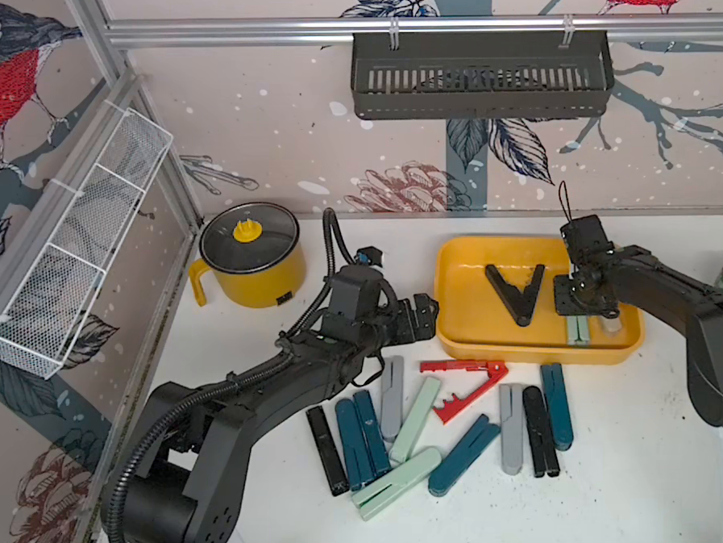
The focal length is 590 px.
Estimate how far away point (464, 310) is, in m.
1.074
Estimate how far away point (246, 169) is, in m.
1.193
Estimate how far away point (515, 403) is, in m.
0.932
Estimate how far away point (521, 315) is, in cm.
104.3
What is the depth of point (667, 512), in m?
0.854
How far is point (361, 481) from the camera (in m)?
0.865
